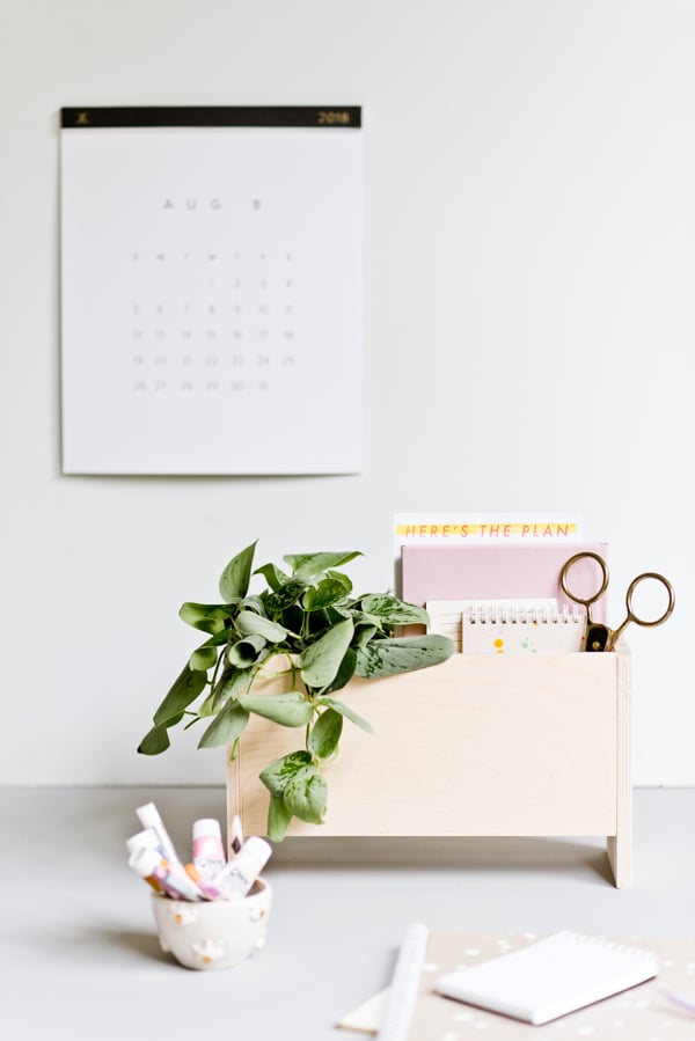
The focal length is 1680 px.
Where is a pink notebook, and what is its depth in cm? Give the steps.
Location: (500, 572)
Endpoints: (401, 572), (600, 572)
Span in the image = 600 - 401 = 199 px
Actual span ~ 14.3 cm
Depth = focal length * actual span / span in the image = 1680 * 14.3 / 199 = 120.7 cm
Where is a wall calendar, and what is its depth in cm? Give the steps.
Location: (210, 291)
Endpoints: (213, 107), (213, 471)
Span in the image = 471 - 107 = 364 px
Actual span ~ 30.7 cm
Depth = focal length * actual span / span in the image = 1680 * 30.7 / 364 = 141.7 cm
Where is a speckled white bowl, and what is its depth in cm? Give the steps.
Location: (213, 928)
Endpoints: (159, 936), (266, 919)
Span in the image = sqrt((266 - 159)**2 + (936 - 919)**2) = 108 px
Actual span ~ 6.6 cm
Depth = focal length * actual span / span in the image = 1680 * 6.6 / 108 = 102.7 cm
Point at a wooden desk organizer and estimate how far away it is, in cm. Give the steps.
Location: (470, 753)
Endpoints: (227, 774), (627, 739)
Span in the image = sqrt((627 - 227)**2 + (774 - 739)**2) = 402 px
Actual span ~ 27.7 cm
Depth = focal length * actual span / span in the image = 1680 * 27.7 / 402 = 115.8 cm
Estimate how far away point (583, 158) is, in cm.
140.7
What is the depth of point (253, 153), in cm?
140.5
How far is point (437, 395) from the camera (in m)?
1.42
